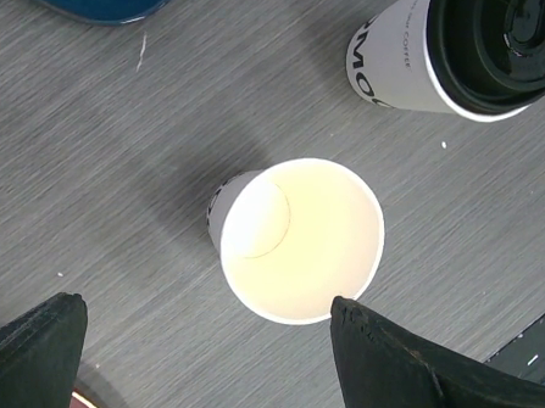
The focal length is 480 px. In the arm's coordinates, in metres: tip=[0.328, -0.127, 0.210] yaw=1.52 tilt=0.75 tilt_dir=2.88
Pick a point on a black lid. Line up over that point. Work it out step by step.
Black lid: pixel (510, 22)
Going straight down, the gripper lands at: (154, 229)
Offset right in the picture: about 0.154 m
Offset up in the picture: about 0.111 m
Picture right, in the arm's axes = (cos(yaw), sin(yaw)) = (cos(1.52), sin(1.52)) = (0.051, 0.999)
Picture up, in the arm's axes = (-sin(yaw), cos(yaw)) = (-0.999, 0.051)
Move = offset right * picture right + offset up * picture up = 0.154 * (0.051, 0.999) + 0.111 * (-0.999, 0.051) = (-0.103, 0.160) m
Target = tip + move = (0.328, -0.127) + (-0.103, 0.160) = (0.225, 0.033) m
Length of the move = sqrt((-0.103)^2 + 0.160^2) = 0.190 m
Lined up to begin with (within 0.02 m)? 0.190 >= 0.02, so no
